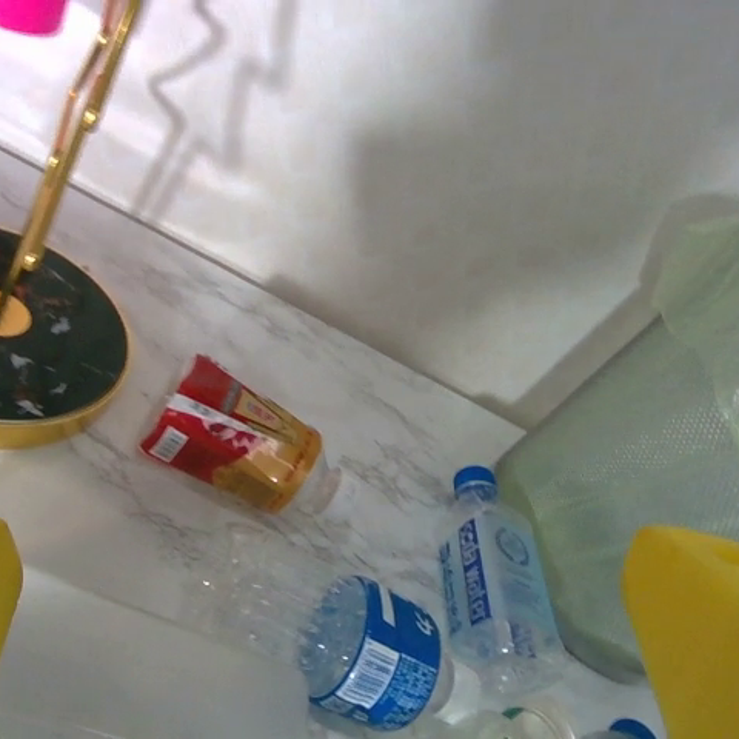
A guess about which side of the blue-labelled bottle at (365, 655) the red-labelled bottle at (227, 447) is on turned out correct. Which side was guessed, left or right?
left

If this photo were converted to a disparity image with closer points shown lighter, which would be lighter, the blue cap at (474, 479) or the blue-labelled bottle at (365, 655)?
the blue-labelled bottle

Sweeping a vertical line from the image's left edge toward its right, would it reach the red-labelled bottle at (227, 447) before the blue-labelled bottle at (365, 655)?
yes

